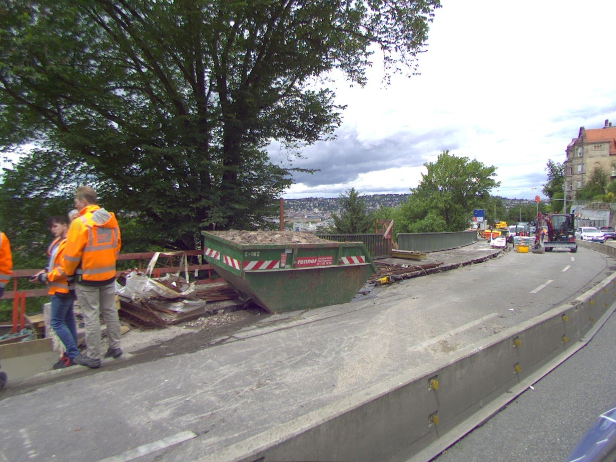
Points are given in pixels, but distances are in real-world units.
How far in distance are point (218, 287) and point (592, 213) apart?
7324 centimetres

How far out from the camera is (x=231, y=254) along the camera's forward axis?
6766 millimetres

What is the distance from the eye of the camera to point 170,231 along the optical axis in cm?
1082

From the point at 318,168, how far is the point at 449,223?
32.8 m

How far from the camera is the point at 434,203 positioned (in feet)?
126

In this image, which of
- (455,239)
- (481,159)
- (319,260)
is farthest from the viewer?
(481,159)

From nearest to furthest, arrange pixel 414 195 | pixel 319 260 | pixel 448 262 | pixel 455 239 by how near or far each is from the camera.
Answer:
pixel 319 260 → pixel 448 262 → pixel 455 239 → pixel 414 195

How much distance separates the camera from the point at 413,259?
16.1 m

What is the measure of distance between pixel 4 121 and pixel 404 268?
12.2 m

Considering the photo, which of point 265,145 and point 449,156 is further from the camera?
point 449,156

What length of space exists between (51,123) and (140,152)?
81.6 inches

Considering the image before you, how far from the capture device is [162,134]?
10.3 meters

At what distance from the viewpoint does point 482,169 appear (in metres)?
38.5

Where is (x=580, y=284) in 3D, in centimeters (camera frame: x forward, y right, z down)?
(1003, 712, 135)

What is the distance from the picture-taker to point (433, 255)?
18.5 meters

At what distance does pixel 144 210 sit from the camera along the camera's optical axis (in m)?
10.4

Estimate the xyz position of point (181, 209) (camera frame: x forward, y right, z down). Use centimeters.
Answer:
(1072, -355, -58)

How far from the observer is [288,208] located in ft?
51.3

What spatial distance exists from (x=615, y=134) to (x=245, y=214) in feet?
315

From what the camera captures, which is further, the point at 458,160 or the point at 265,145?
the point at 458,160

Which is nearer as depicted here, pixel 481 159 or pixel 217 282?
pixel 217 282

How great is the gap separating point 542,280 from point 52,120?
13.6 meters

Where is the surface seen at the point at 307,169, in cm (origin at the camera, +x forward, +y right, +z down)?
(1080, -1, -166)
